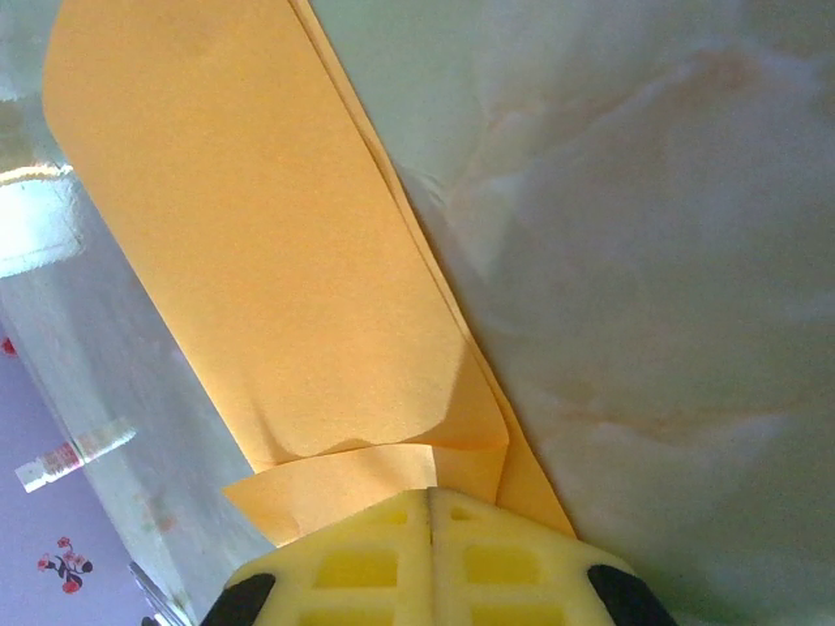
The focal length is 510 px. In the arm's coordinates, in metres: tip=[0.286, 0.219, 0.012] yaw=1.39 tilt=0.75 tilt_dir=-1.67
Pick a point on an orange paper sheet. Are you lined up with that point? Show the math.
Orange paper sheet: pixel (210, 124)
Going straight down, the gripper lands at: (433, 510)
Gap right in the image ≈ -0.050 m
Gap up in the image ≈ 0.064 m
Image right, in the arm's axes = (cos(yaw), sin(yaw)) = (cos(1.39), sin(1.39)) = (0.180, 0.984)
Image up, in the arm's axes = (-sin(yaw), cos(yaw)) = (-0.984, 0.180)
Move = gap right × image right + gap up × image up = -0.050 × (0.180, 0.984) + 0.064 × (-0.984, 0.180) = (-0.072, -0.038) m
Target = tip + move = (0.286, 0.219) + (-0.072, -0.038) = (0.214, 0.181) m
Length of the move = √((-0.072)² + (-0.038)²) = 0.081 m
Lined up (within 0.02 m)? 0.081 ≥ 0.02, so no
